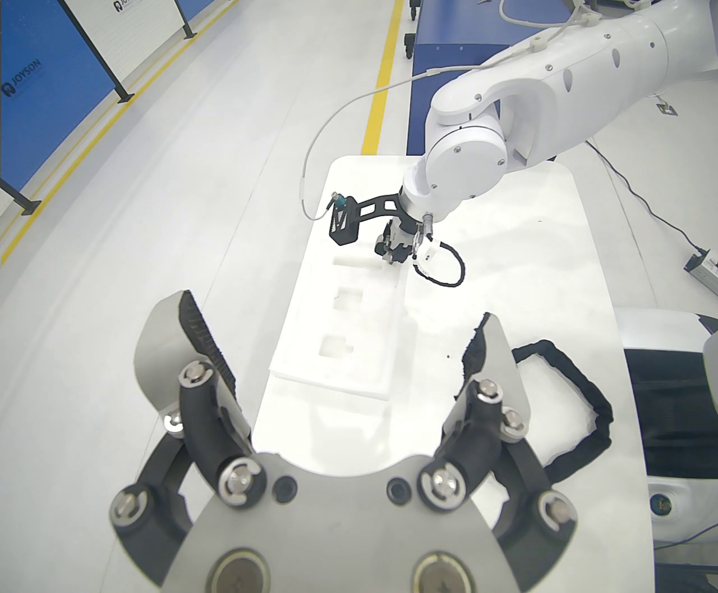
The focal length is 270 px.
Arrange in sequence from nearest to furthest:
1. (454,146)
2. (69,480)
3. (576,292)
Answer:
(454,146) < (576,292) < (69,480)

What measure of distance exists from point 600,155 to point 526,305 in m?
1.731

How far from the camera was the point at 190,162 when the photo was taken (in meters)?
1.847

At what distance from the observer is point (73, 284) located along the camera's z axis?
147.1cm

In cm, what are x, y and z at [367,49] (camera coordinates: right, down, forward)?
(21.4, -229.0, 232.6)

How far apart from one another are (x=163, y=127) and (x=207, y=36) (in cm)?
206.6

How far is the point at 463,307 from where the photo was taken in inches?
19.41

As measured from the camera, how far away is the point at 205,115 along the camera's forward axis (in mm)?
2128

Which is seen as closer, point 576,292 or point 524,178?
point 576,292

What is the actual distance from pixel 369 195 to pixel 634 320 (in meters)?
0.812

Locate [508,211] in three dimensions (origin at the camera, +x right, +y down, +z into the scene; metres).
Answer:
(0.365, -0.197, 0.582)

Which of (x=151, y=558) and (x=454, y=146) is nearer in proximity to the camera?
(x=151, y=558)

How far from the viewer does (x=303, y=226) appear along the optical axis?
145.0cm

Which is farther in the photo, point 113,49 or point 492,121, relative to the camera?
point 113,49

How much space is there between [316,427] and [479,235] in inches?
19.40

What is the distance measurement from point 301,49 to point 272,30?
2.646ft

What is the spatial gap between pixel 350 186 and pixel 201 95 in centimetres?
261.0

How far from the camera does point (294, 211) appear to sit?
1509 millimetres

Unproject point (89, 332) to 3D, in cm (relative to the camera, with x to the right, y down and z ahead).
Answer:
(-130.2, 16.1, 130.7)

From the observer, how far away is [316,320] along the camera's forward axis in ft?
1.551

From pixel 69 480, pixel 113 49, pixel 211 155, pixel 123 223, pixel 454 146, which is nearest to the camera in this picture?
pixel 454 146

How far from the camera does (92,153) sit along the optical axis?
7.045ft

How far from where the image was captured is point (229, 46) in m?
2.783
